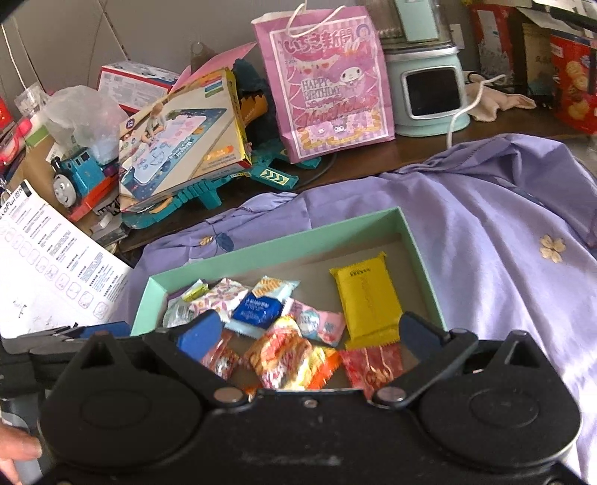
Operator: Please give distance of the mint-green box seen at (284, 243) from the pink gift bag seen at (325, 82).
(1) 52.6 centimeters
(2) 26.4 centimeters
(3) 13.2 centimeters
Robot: 2
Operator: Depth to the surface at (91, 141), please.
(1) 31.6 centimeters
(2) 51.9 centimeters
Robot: 2
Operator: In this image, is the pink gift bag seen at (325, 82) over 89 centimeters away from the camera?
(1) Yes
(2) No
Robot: 2
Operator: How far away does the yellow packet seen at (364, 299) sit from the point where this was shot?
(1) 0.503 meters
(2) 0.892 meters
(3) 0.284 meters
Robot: 3
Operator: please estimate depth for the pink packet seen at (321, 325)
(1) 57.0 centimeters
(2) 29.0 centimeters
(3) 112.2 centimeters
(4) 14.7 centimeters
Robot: 2
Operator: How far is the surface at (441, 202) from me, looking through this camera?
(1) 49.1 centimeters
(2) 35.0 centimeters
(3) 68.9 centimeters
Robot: 2
